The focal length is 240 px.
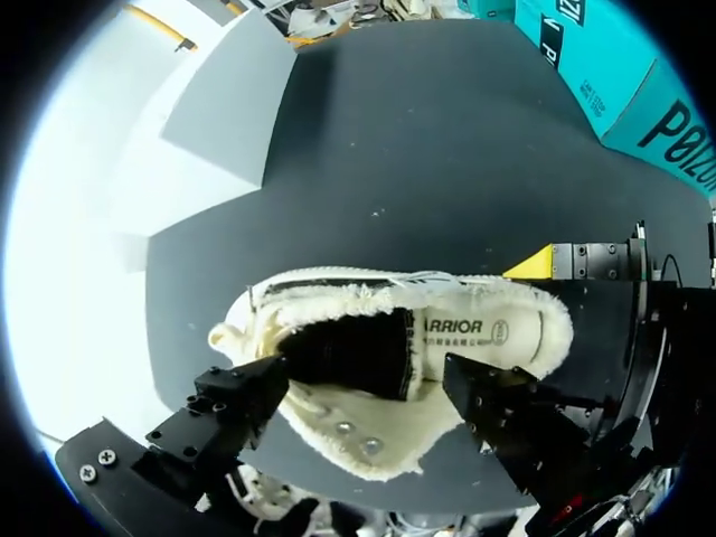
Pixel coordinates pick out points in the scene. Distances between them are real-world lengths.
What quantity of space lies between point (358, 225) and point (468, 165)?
10.9 centimetres

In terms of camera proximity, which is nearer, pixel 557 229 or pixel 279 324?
pixel 279 324

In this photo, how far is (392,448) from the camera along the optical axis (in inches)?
3.62

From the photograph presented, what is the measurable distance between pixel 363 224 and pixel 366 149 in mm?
76

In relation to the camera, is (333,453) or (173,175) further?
(173,175)

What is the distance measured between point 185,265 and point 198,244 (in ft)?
0.16

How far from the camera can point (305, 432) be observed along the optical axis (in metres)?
0.10

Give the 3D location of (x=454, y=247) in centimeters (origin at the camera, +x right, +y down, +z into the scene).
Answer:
(6.9, -2.1, 17.1)

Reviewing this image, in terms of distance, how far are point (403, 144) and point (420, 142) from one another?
0.051 ft

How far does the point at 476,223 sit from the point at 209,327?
320mm

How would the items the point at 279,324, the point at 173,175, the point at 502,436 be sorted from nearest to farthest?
the point at 502,436
the point at 279,324
the point at 173,175

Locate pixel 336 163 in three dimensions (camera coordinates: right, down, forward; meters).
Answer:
(-0.027, -0.108, 0.211)

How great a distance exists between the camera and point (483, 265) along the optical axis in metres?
0.16

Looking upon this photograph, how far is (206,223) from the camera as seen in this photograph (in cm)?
27.2

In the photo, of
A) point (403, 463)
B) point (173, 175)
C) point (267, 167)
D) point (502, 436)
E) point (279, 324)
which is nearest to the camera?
point (502, 436)

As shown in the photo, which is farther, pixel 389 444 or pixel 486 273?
pixel 486 273

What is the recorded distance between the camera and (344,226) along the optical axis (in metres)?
0.20

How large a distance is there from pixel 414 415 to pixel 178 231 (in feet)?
1.37

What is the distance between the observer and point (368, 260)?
19.3cm

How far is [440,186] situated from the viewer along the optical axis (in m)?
0.18

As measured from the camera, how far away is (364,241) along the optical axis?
19.5 cm

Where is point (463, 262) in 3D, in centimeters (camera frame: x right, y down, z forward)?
(7.5, -1.0, 16.8)

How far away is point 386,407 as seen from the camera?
0.405ft
